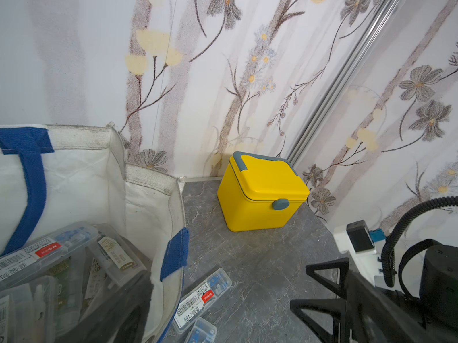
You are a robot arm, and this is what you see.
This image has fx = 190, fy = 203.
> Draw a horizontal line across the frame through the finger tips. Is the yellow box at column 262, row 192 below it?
no
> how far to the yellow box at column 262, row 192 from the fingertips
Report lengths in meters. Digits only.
0.347
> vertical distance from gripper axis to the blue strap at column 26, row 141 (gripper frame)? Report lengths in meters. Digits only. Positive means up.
0.022
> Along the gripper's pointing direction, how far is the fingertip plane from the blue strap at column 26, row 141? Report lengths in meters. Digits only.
0.133
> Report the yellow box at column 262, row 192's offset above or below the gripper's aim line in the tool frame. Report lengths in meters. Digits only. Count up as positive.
-0.154
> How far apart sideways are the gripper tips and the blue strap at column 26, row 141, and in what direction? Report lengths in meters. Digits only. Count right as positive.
-0.235
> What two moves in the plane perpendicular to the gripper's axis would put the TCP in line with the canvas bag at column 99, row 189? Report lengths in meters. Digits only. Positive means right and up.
-0.227, -0.068
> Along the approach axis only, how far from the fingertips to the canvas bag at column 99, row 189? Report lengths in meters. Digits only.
0.186
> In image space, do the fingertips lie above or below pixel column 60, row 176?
below
